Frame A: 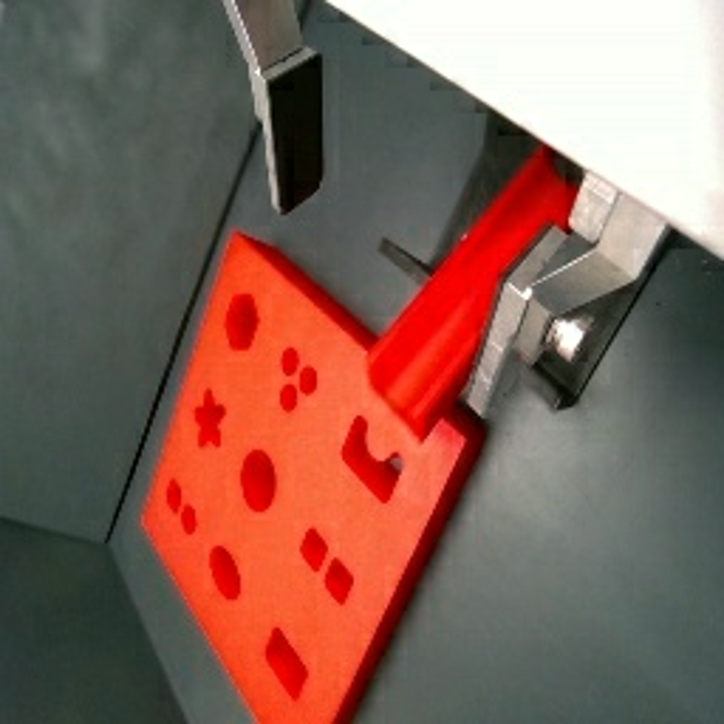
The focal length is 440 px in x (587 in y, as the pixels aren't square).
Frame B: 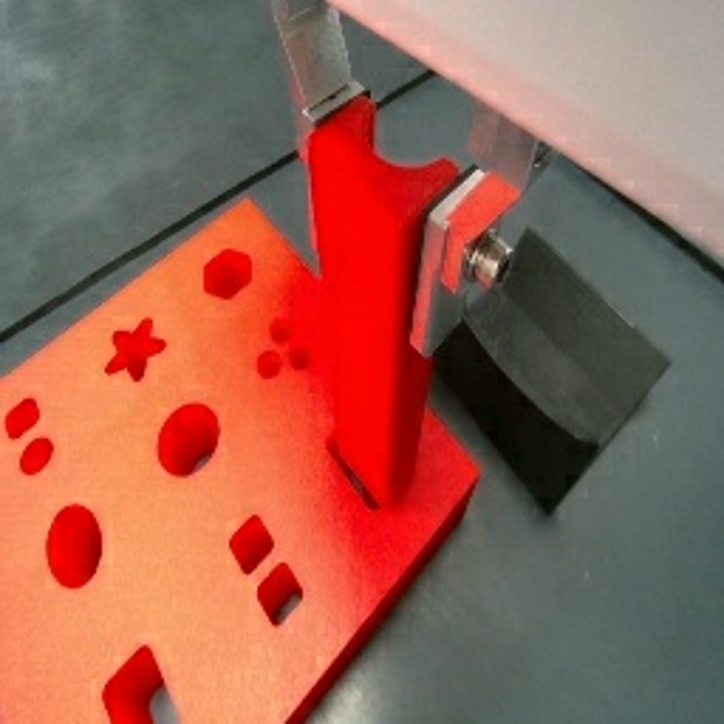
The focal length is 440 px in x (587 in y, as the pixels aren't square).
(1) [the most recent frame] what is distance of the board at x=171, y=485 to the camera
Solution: About 24.3 centimeters.
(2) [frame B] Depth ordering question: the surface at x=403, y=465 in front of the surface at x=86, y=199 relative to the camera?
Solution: Yes.
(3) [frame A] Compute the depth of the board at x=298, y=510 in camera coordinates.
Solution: It's 32.0 centimeters away.
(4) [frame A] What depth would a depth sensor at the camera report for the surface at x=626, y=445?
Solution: I'd estimate 25.7 centimeters.
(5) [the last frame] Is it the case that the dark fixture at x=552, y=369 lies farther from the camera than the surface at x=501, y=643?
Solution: Yes.
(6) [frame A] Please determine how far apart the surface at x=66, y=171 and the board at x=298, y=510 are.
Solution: Roughly 31.6 centimeters in a straight line.
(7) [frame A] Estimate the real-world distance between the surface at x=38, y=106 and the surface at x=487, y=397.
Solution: I get 43.6 centimeters.
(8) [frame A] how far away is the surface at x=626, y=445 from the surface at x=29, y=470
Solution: Around 56.8 centimeters.
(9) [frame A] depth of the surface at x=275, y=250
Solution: It's about 39.3 centimeters away.
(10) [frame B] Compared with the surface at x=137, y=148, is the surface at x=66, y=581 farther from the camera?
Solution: No.
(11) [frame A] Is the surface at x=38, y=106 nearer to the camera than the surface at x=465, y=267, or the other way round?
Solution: The surface at x=465, y=267 is nearer.
